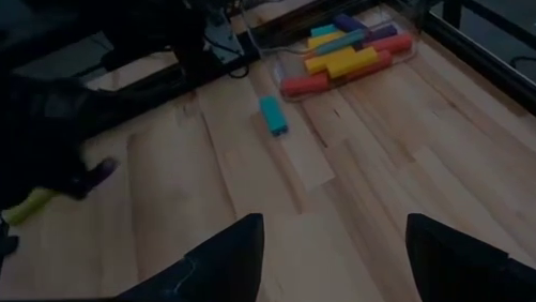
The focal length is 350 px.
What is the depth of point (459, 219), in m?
0.375
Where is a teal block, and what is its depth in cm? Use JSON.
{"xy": [272, 112], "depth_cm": 52.0}
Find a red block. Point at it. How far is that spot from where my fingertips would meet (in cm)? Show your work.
Where the fingertips would meet: pixel (338, 228), depth: about 10.9 cm
Red block: pixel (295, 86), depth: about 53.9 cm
Forward = object depth - fingertip depth = 53.9 - 10.9 = 43.0 cm
Right of the fingertips: about -2.4 cm
Down from the fingertips: about -14.6 cm
Total distance = sqrt(forward^2 + right^2 + down^2) = sqrt(43.0^2 + (-2.4)^2 + (-14.6)^2) = 45.5 cm
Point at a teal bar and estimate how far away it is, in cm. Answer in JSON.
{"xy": [355, 36], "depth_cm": 54.4}
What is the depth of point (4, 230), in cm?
51.8
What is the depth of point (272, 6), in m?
0.718
